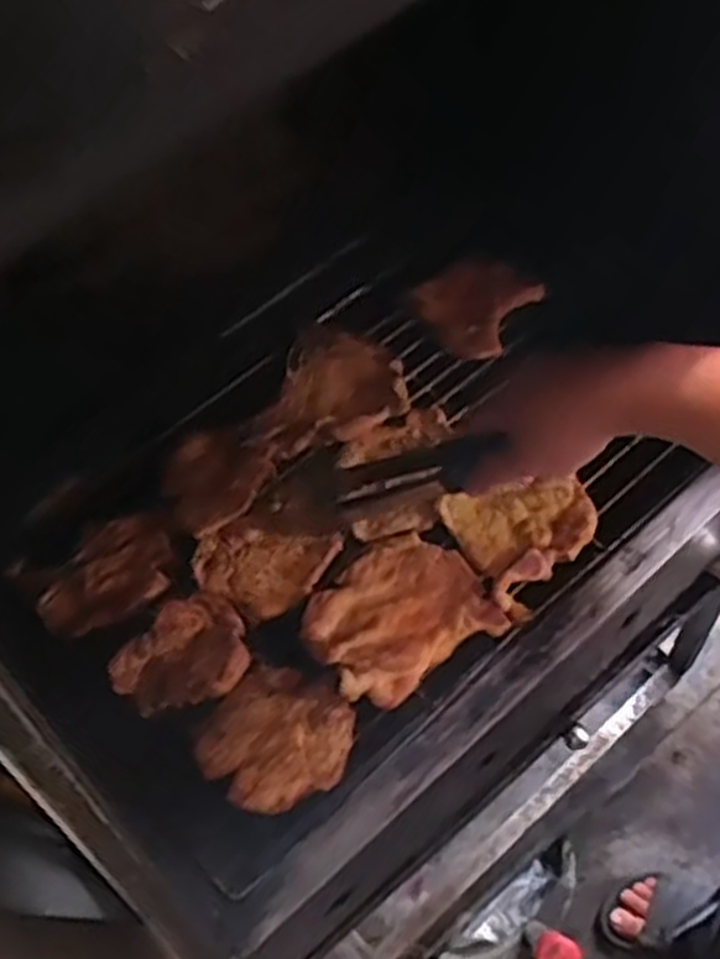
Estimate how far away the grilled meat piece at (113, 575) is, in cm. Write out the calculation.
Endpoints: (35, 608), (171, 540)
Physical size ≈ 11.5 cm
Size in pixels = √((171 - 35)² + (608 - 540)²) = 152 px
Focal length ≈ 930 px
Distance from the camera = focal length · physical size / size in pixels = 930 · 11.5 / 152 = 70.4 cm
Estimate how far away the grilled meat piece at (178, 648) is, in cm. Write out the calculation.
Endpoints: (233, 609), (137, 709)
Physical size ≈ 10.0 cm
Size in pixels = √((233 - 137)² + (709 - 609)²) = 139 px
Distance from the camera = focal length · physical size / size in pixels = 930 · 10.0 / 139 = 66.9 cm
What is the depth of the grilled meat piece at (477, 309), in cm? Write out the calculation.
Endpoints: (512, 265), (447, 351)
Physical size ≈ 9.5 cm
Size in pixels = √((512 - 447)² + (351 - 265)²) = 108 px
Distance from the camera = focal length · physical size / size in pixels = 930 · 9.5 / 108 = 81.8 cm
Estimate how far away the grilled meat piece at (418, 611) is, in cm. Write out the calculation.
Endpoints: (319, 662), (462, 556)
Physical size ≈ 12.9 cm
Size in pixels = √((462 - 319)² + (662 - 556)²) = 178 px
Distance from the camera = focal length · physical size / size in pixels = 930 · 12.9 / 178 = 67.4 cm
